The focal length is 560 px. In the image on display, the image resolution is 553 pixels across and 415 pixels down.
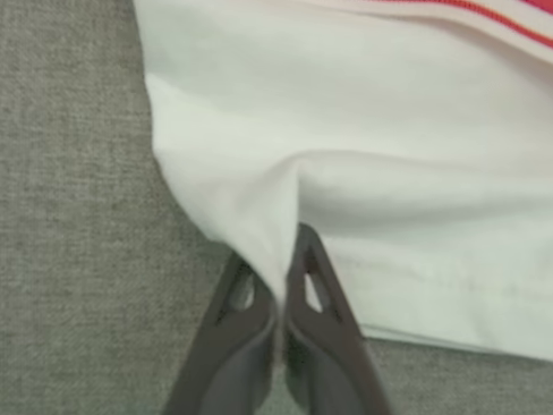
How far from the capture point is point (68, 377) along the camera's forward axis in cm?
11.3

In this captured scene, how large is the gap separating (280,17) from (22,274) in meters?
0.080

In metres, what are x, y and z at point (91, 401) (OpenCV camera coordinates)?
(-0.038, 0.040, 0.113)

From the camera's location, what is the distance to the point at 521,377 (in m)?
0.137

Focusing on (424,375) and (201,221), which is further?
(424,375)

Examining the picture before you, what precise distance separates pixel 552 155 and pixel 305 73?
7.0 cm

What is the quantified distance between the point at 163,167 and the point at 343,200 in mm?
41

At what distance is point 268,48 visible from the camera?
127 mm

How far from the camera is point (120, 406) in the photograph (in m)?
0.114

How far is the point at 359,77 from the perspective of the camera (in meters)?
0.134

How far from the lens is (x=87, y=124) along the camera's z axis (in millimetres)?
120

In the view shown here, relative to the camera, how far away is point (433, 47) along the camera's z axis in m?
0.138

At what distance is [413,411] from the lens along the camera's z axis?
12.9cm

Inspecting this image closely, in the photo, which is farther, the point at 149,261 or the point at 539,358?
the point at 539,358

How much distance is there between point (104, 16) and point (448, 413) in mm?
122

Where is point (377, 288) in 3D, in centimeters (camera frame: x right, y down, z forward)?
(2.4, 2.0, 13.5)

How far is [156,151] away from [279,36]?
0.126 ft

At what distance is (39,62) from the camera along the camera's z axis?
12.0 cm

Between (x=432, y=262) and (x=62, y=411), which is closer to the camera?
(x=62, y=411)

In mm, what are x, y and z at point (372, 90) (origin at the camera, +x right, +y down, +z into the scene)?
(23, -28, 135)

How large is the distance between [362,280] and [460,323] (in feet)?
0.092
